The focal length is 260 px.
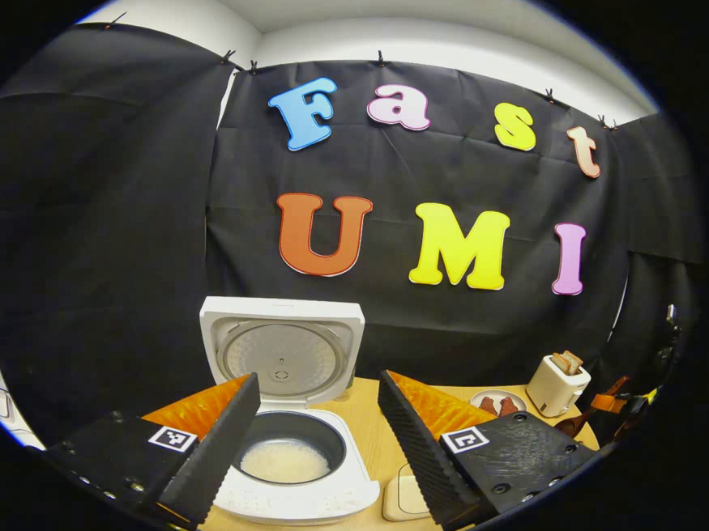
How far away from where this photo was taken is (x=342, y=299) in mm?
830

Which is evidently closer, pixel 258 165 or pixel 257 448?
pixel 257 448

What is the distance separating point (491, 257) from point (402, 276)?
31.4cm

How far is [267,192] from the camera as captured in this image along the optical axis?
80.4 cm

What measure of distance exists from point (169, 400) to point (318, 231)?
89.2cm

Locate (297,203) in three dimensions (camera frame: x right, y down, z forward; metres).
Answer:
(-0.182, -0.230, 0.807)

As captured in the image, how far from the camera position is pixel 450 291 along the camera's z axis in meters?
0.805

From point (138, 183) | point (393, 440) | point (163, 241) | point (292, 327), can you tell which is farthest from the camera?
point (163, 241)

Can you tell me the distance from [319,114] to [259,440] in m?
1.049

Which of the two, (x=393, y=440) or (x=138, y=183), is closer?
(x=393, y=440)

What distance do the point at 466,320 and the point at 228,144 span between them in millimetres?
1096

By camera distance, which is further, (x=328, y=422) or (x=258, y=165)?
(x=258, y=165)

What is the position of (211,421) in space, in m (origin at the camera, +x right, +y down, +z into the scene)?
(-0.059, 0.076, 0.078)

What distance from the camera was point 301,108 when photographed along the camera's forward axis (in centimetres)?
75.2

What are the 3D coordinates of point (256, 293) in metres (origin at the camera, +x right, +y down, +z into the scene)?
(-0.336, 0.111, 0.841)

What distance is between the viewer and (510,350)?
0.769 metres

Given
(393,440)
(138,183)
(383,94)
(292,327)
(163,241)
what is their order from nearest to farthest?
(292,327) < (393,440) < (138,183) < (163,241) < (383,94)

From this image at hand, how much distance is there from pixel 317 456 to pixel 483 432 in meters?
0.438

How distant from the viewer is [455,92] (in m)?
0.687

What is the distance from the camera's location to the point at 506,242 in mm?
762

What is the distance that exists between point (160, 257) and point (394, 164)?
0.816 meters

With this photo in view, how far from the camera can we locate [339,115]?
755 millimetres

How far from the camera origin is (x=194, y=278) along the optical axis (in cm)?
76.0
